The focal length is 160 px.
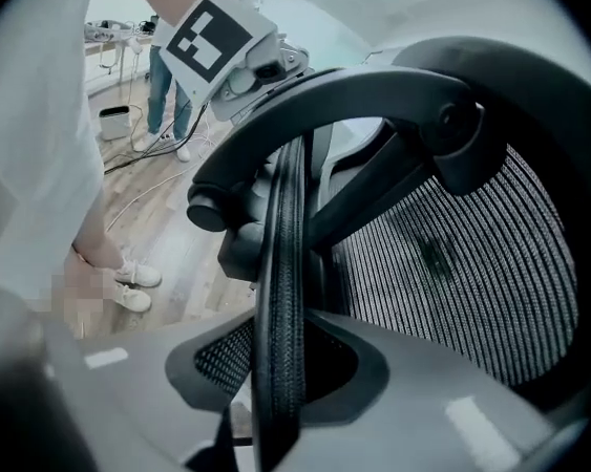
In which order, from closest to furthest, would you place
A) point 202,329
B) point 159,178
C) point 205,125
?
point 202,329, point 159,178, point 205,125

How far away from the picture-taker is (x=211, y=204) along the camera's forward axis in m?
0.08

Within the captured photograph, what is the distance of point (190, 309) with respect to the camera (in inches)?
29.90

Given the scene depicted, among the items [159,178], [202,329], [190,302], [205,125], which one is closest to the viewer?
[202,329]

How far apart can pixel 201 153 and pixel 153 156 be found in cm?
44.7

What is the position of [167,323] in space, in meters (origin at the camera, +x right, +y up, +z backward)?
(-0.695, -0.491, -0.653)

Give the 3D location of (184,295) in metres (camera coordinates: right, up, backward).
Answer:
(-0.645, -0.353, -0.773)

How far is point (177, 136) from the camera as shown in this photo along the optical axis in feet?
3.47

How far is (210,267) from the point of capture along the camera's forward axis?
0.93 metres

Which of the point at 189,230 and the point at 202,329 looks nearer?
the point at 202,329

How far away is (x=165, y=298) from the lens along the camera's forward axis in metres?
0.70

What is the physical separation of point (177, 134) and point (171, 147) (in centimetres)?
14.1

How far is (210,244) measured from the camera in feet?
3.27

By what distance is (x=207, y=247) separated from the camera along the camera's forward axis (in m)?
0.98

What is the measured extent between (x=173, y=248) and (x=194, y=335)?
1061mm

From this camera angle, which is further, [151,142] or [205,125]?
[205,125]

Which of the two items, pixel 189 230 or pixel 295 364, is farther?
pixel 189 230

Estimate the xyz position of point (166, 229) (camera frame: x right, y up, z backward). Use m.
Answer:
(-0.847, 0.043, -0.856)

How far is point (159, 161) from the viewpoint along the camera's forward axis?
990 mm

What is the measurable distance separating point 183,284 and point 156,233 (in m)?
0.38

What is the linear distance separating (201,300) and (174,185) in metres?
0.90

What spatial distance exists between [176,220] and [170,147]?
2.642ft

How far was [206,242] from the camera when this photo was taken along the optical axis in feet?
3.23
